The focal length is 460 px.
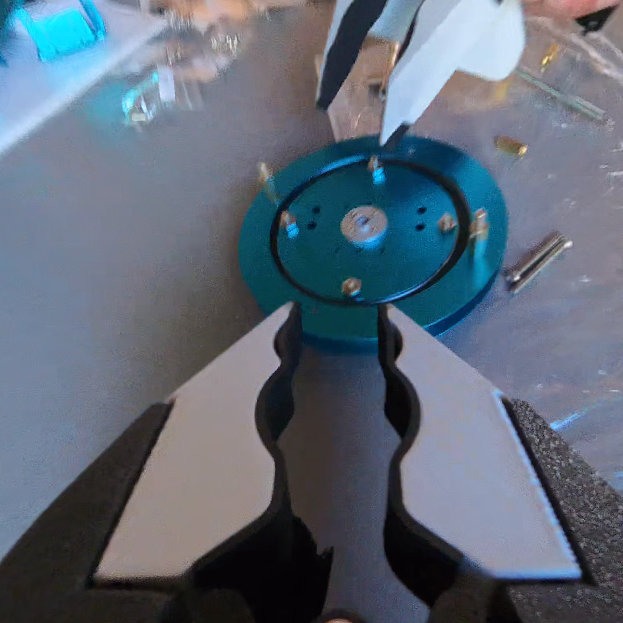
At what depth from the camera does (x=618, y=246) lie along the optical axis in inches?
7.87

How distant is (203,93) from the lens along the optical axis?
343 mm

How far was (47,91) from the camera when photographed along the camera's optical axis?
1.256 feet

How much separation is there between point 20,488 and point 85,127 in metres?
0.255

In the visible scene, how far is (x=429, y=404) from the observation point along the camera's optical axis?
91 mm

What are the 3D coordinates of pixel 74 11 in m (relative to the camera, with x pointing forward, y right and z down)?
(0.389, -0.178, -0.226)

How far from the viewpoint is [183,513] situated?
0.230 feet

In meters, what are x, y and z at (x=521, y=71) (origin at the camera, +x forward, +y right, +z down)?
(0.279, 0.128, -0.142)

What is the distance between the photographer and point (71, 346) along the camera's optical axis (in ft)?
0.787

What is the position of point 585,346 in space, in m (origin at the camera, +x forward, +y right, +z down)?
(0.178, 0.113, 0.015)

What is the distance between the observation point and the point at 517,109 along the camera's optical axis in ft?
0.862

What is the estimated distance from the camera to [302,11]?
0.378 meters

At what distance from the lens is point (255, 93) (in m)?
0.330
